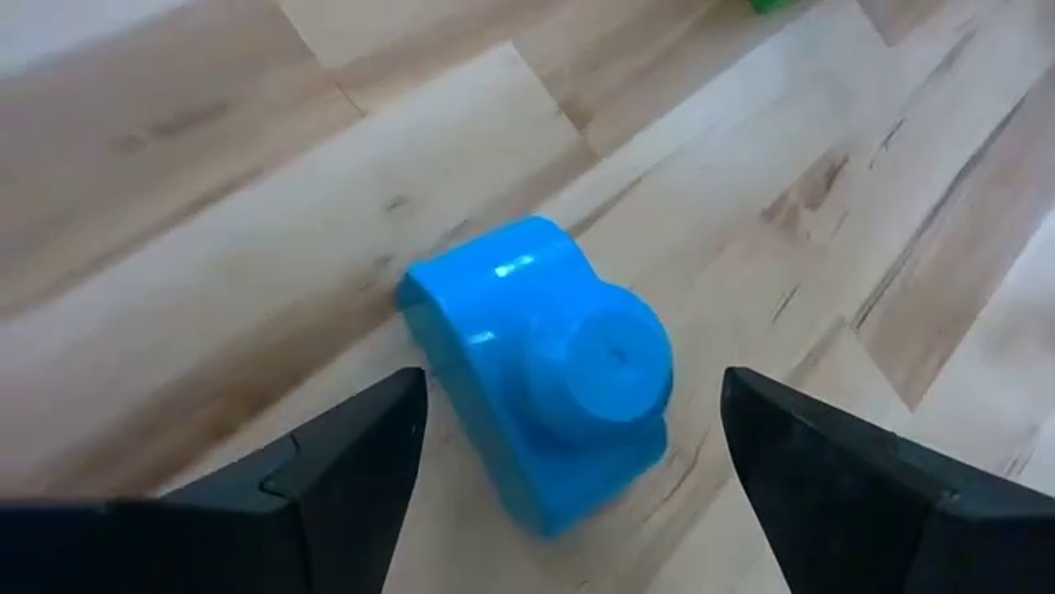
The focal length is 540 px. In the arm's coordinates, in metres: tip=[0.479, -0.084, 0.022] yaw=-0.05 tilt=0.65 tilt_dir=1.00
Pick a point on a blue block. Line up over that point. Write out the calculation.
Blue block: pixel (544, 372)
Spot straight below the gripper: (580, 394)
Offset right in the image ≈ -0.016 m
Offset up in the image ≈ 0.002 m
Image right, in the arm's axes = (cos(yaw), sin(yaw)) = (cos(-0.05), sin(-0.05)) = (0.999, -0.050)
Image up, in the arm's axes = (-sin(yaw), cos(yaw)) = (0.050, 0.999)
Move = offset right · image right + offset up · image up = -0.016 · (0.999, -0.050) + 0.002 · (0.050, 0.999) = (-0.016, 0.003) m
New position = tip + move = (0.479, -0.084) + (-0.016, 0.003) = (0.463, -0.081) m
Length of the move = √((-0.016)² + 0.003²) = 0.016 m
Lined up to begin with (within 0.02 m)? 0.016 < 0.02, so yes
